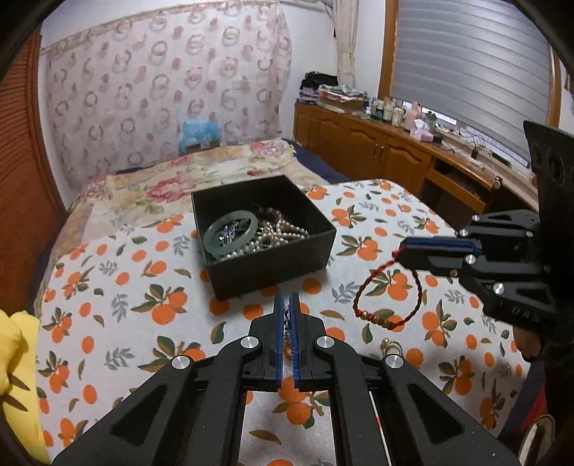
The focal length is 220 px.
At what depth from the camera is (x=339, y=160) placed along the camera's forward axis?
5.681ft

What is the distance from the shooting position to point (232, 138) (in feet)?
6.224

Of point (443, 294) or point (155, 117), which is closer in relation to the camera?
point (443, 294)

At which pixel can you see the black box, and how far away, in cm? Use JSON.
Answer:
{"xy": [266, 235], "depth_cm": 24.3}

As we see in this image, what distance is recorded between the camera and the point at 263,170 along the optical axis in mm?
1088

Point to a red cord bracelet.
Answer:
[389,292]

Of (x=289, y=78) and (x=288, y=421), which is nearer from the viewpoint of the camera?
(x=288, y=421)

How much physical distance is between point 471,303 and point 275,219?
29.6 centimetres

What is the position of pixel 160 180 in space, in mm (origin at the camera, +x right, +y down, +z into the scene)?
(-674, -340, 1008)

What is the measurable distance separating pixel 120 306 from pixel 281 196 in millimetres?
251

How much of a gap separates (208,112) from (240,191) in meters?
1.887

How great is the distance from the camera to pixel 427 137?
3.588ft

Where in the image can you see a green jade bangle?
(231, 233)

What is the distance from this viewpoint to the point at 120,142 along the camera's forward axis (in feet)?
4.445

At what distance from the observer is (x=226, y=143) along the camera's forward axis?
6.234ft

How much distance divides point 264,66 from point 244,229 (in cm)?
206.1

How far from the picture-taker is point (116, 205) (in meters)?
0.819

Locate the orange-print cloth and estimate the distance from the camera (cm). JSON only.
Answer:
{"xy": [118, 305], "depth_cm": 18.7}

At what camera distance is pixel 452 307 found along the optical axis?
0.694ft

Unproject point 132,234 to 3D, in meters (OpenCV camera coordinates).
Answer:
(-0.225, -0.014, 0.265)

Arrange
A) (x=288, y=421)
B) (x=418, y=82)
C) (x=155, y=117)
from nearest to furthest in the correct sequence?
(x=288, y=421) → (x=418, y=82) → (x=155, y=117)
